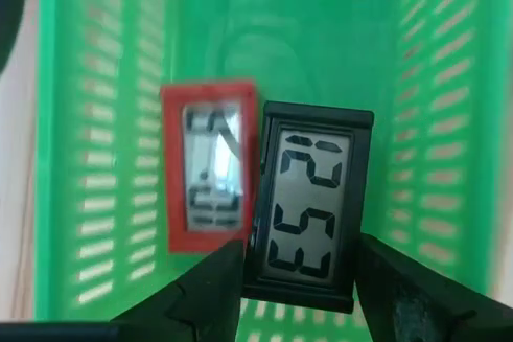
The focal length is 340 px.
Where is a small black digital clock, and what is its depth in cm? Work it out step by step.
Location: (316, 140)
Endpoints: (296, 304), (318, 107)
Apparent size = √((318 − 296)² + (304 − 107)²) = 198 px
Actual size ≈ 6.1 cm
Depth = focal length × actual size ÷ apparent size = 340 × 6.1 ÷ 198 = 10.5 cm
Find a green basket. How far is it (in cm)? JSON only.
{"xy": [406, 59], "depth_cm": 13.0}
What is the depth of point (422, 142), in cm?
13.1
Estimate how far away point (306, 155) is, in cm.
10.8
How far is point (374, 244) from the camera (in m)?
0.098
